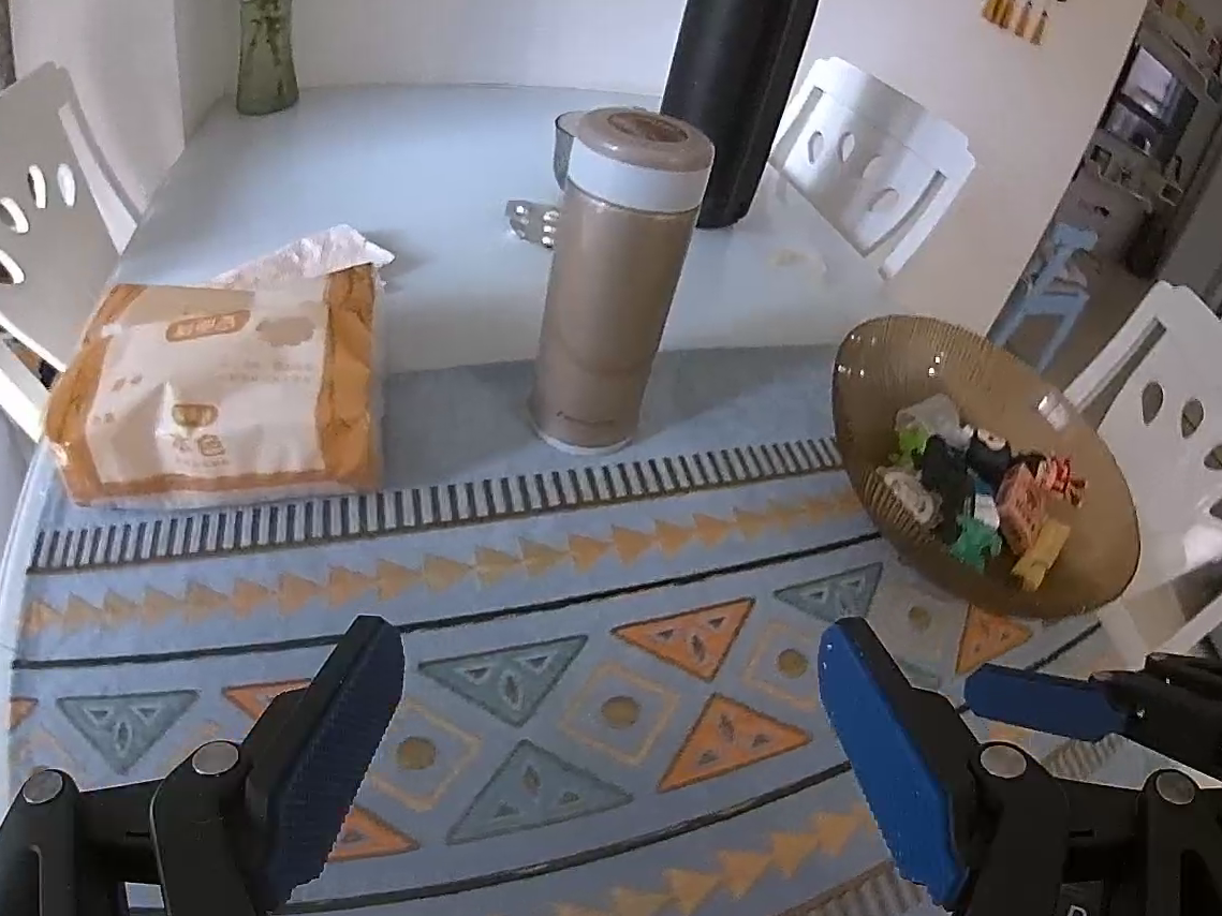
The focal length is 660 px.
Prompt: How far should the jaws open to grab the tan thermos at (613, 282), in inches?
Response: 2.7

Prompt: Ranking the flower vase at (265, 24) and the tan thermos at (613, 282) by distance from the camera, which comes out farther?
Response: flower vase

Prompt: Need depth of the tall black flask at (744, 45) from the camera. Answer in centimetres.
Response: 50.1

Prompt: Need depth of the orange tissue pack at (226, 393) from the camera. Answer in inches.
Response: 11.6

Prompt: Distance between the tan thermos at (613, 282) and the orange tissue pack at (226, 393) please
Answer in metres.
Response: 0.205

